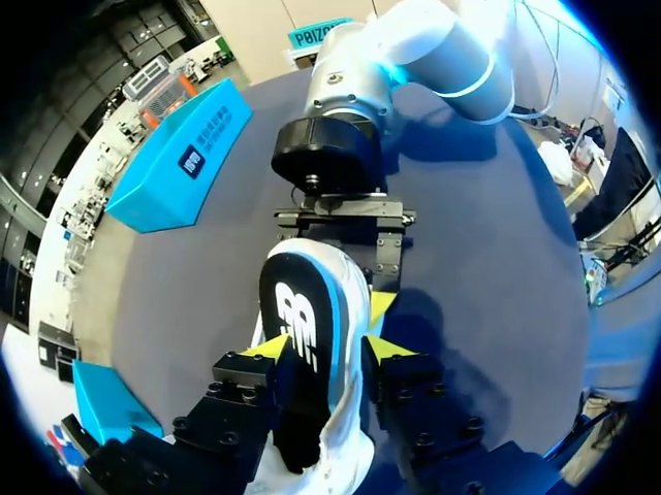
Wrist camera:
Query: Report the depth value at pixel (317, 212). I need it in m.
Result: 0.184
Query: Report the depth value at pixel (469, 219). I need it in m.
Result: 0.220
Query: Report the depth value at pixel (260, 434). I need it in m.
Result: 0.048
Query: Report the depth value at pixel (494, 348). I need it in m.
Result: 0.159
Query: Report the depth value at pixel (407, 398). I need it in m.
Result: 0.062
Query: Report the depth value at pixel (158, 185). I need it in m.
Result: 0.271
